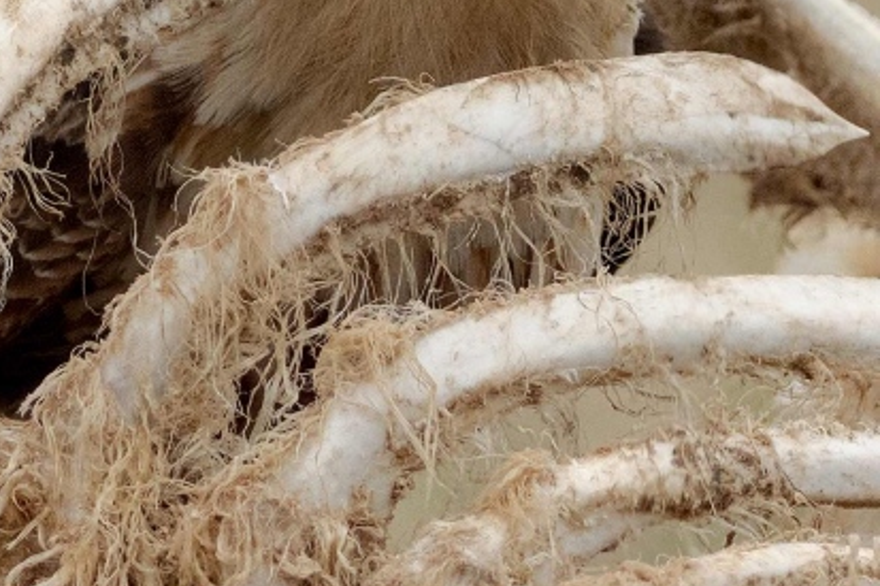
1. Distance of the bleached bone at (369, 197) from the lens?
0.610 metres.
